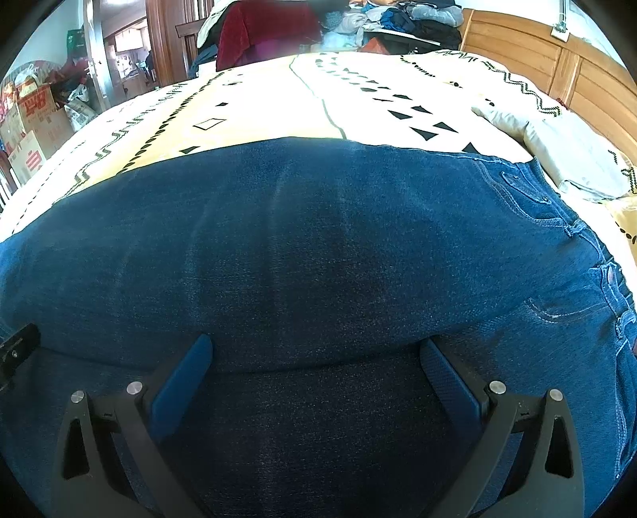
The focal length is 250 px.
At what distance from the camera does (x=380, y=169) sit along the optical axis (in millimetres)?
182

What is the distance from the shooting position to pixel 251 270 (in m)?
0.13

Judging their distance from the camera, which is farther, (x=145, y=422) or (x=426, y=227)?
(x=426, y=227)

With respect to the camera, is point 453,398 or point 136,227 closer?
point 453,398

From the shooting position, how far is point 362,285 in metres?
0.12

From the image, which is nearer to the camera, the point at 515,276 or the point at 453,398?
the point at 453,398

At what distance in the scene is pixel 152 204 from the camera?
16.2 centimetres

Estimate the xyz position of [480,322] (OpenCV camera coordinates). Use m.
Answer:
(0.089, 0.031, 0.110)

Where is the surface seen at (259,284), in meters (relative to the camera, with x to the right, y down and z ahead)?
(-0.030, 0.009, 0.123)

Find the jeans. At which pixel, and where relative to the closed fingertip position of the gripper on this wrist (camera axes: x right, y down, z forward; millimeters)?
(318, 247), offset (-1, -47, 6)

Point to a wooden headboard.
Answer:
(557,59)

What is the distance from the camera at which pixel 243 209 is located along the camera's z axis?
0.503ft

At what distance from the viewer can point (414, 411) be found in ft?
0.29

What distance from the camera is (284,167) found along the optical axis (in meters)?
0.18

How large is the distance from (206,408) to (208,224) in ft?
0.36

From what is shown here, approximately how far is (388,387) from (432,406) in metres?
0.02

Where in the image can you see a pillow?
(557, 151)

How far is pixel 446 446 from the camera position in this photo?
7.7 cm

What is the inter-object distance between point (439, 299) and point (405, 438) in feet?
0.24

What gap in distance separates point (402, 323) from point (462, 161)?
193mm
